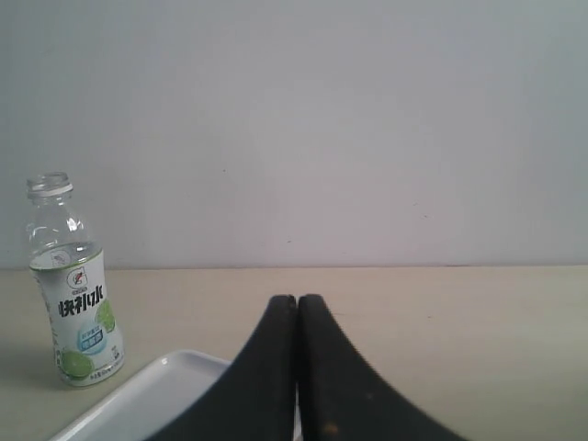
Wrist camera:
* **less depth (the spot at pixel (x=292, y=32) vs the spot at pixel (x=401, y=227)):** The spot at pixel (x=292, y=32)
* **Distance (the spot at pixel (x=401, y=227), the spot at pixel (x=164, y=326)):** 0.375 meters
* **the spot at pixel (x=254, y=110) distance from lens:** 0.650 meters
* **distance from camera to the spot at pixel (x=351, y=128):** 0.652 meters
* **the spot at pixel (x=292, y=32)–the spot at pixel (x=254, y=110) distance:** 0.117 meters
* **depth to the spot at pixel (x=272, y=50):** 0.619 meters
* **depth of the spot at pixel (x=164, y=326):** 0.567 meters
